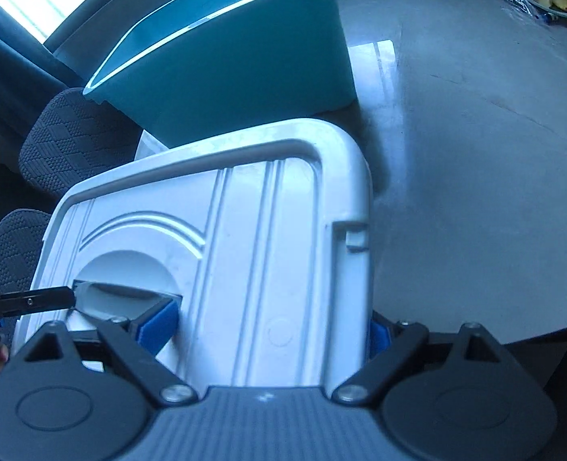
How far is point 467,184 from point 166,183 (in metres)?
0.29

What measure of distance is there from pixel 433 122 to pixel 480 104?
83 mm

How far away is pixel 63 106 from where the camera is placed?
70.9 centimetres

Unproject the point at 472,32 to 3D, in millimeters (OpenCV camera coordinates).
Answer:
(353, -365, 379)

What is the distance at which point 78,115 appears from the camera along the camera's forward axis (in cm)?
74.5

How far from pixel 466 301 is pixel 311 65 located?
0.906 feet

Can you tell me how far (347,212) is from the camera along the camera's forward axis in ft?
0.37

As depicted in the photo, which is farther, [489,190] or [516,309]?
[489,190]

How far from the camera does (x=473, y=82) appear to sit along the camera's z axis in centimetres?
33.3

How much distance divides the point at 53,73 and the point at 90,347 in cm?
113.2

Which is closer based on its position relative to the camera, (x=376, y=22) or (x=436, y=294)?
(x=436, y=294)

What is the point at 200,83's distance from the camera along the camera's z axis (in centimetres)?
28.4

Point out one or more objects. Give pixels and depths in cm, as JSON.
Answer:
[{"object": "glossy grey round table", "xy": [469, 144], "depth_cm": 29.8}]

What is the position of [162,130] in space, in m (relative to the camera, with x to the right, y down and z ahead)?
(-0.153, -0.129, 0.347)

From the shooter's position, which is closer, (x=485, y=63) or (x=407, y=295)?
(x=407, y=295)

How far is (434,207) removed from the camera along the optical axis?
11.15 inches

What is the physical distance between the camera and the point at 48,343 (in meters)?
0.07

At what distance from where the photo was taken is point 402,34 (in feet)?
1.42
